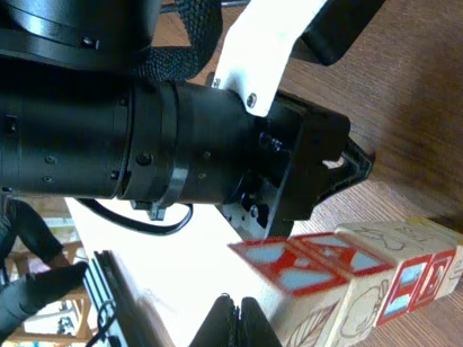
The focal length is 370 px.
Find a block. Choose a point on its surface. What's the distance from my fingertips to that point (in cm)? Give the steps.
Where the fingertips would meet: pixel (233, 314), depth ≈ 9.5 cm
Block: pixel (368, 270), depth ≈ 12.5 cm
Ahead = object depth − fingertip depth = 12.5 − 9.5 = 3.0 cm
Right of the fingertips ≈ 4.6 cm
Down from the fingertips ≈ -0.4 cm
Total distance = √(ahead² + right² + down²) = √(3.0² + 4.6² + (-0.4)²) = 5.5 cm
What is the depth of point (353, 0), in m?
0.152
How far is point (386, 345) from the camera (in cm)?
22.3
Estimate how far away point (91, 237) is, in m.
0.576
